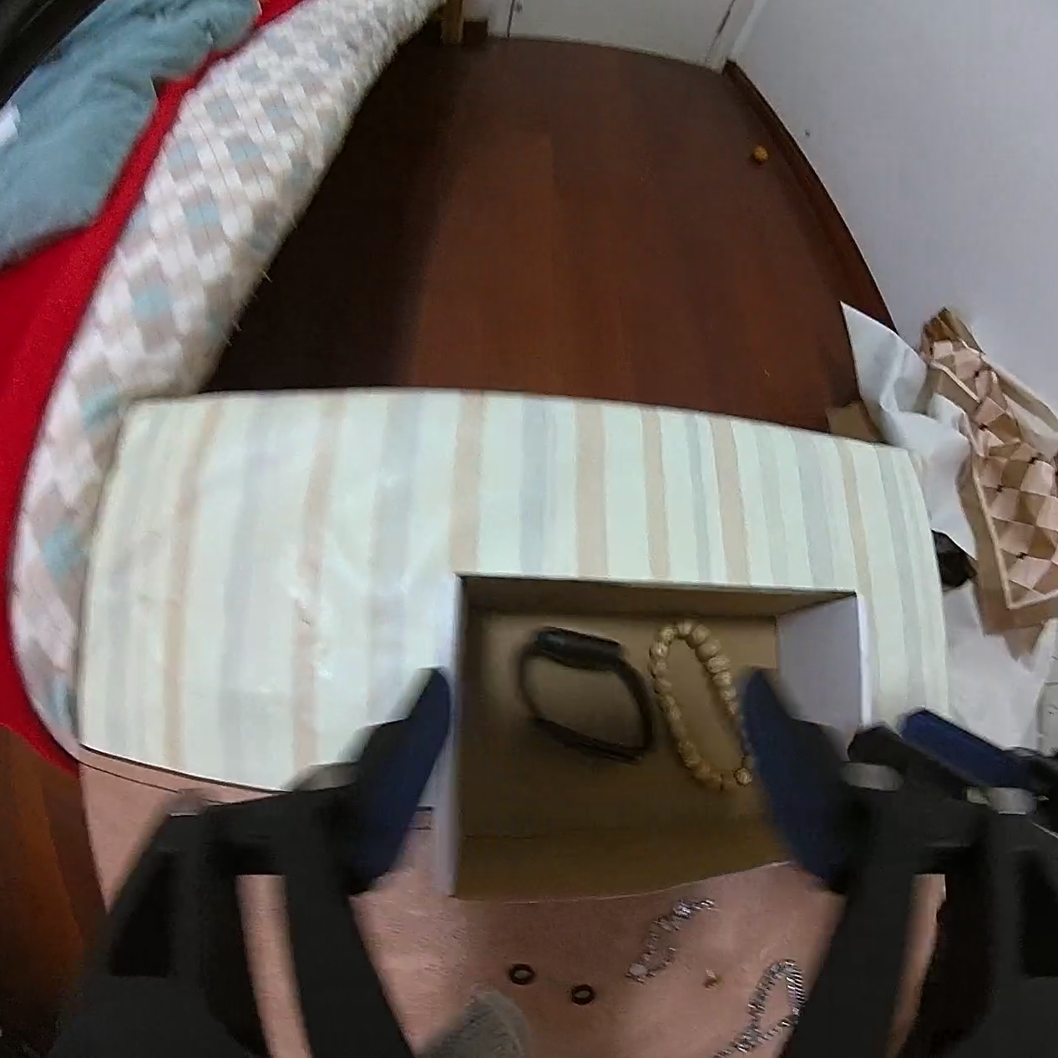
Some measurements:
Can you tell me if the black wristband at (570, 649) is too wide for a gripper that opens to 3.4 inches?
no
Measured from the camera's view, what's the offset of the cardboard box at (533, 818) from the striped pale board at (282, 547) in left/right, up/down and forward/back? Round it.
5 inches to the right, 5 inches down, 0 inches back
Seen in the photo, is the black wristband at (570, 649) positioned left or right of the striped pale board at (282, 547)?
right
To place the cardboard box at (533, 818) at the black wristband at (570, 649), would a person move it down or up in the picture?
up
